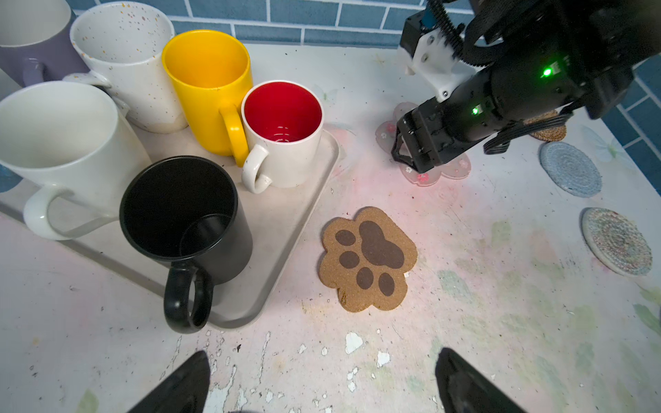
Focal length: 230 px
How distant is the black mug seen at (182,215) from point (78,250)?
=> 11.6 cm
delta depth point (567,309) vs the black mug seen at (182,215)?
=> 6.8 cm
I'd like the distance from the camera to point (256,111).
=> 25.7 cm
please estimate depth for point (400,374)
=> 24.5 cm
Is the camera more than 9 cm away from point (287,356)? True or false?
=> True
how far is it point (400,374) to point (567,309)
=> 25.2 cm
